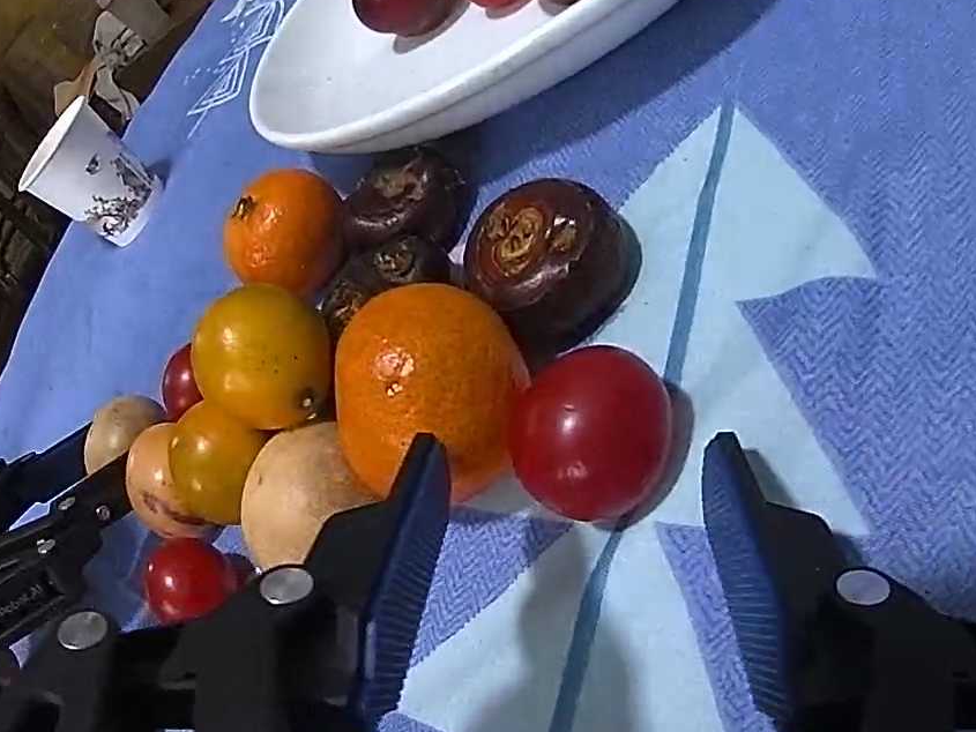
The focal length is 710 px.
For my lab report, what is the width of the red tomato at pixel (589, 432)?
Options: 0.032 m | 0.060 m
0.032 m
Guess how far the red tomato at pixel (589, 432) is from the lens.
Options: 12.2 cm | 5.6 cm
12.2 cm
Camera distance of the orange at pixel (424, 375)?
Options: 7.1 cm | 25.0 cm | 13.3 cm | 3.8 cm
13.3 cm
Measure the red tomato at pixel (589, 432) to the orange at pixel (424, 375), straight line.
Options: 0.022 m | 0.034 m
0.034 m
